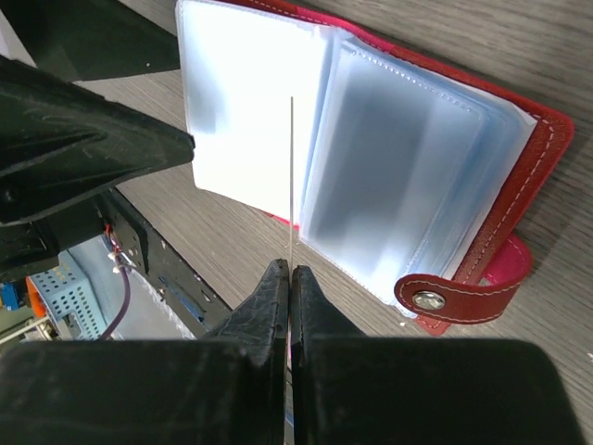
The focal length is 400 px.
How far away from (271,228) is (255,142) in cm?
6.9

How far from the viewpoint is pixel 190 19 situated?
0.15 m

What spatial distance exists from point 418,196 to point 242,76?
0.08 meters

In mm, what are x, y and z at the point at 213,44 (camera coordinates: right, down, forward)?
(-33, -70, 157)

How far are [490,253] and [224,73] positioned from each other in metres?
0.12

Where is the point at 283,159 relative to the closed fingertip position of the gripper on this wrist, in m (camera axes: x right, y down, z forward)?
(-0.004, -0.045, 0.030)

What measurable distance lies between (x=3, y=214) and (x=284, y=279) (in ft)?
0.38

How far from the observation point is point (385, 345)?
0.03 meters

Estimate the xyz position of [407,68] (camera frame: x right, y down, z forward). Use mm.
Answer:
(34, -48, 123)

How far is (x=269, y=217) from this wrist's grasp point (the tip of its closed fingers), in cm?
8.7

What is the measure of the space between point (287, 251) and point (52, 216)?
0.31 m

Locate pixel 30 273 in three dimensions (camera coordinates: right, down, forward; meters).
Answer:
(-0.273, 0.053, 0.409)

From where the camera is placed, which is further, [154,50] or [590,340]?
[154,50]

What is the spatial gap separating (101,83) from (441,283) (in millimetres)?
322

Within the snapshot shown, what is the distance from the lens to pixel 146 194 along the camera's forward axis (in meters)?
0.36

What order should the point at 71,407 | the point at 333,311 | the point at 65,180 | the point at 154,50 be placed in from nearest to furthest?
the point at 71,407 < the point at 333,311 < the point at 65,180 < the point at 154,50

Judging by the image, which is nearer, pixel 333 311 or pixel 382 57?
pixel 333 311

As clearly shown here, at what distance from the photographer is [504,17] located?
0.11m

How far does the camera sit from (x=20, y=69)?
0.426 ft

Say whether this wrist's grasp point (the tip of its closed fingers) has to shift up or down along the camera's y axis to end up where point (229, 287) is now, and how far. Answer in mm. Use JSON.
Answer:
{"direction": "down", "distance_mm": 34}

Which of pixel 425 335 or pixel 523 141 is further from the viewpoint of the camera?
pixel 425 335

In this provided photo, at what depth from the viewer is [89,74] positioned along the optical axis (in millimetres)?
211

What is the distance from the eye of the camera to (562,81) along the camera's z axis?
10.3 centimetres

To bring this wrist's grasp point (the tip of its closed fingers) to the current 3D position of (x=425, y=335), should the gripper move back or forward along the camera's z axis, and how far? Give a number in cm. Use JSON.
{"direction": "forward", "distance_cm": 3.6}

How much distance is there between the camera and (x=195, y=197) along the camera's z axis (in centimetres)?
29.2

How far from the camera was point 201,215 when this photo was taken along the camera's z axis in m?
0.30

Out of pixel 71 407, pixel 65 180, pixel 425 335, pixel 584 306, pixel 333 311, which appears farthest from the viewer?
pixel 425 335
